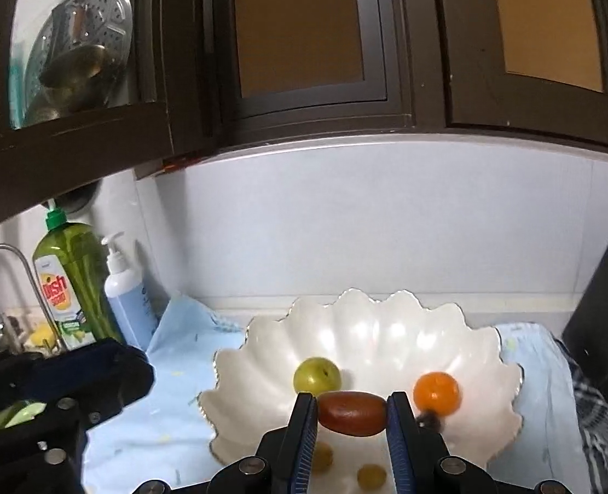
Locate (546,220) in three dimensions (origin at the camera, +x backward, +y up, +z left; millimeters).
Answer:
(-325, 45, -281)

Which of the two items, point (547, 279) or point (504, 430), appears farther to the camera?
point (547, 279)

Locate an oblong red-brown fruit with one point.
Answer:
(352,413)

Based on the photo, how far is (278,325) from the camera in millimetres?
374

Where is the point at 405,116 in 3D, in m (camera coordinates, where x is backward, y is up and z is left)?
(-0.448, 0.194, -0.138)

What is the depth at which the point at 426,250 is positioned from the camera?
0.378m

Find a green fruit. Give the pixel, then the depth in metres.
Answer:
(317, 375), 0.298 metres

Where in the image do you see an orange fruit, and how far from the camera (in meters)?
(437, 393), 0.262 meters

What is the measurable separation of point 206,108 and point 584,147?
0.526 meters

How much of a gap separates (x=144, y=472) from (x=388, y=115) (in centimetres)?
53.7

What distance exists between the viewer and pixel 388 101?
1.510ft

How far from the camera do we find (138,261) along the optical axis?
0.480 meters

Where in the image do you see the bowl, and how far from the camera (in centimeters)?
[232, 367], 31.7 centimeters

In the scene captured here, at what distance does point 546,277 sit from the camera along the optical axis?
13.65 inches

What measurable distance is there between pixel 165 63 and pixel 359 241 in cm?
33.4

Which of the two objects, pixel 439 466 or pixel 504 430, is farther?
pixel 504 430

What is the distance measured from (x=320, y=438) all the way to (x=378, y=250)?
0.222 meters

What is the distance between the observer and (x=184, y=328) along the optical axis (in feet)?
1.520

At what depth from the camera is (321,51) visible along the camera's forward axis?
46.5cm

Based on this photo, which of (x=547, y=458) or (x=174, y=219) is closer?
(x=547, y=458)

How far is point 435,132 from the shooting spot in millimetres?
389
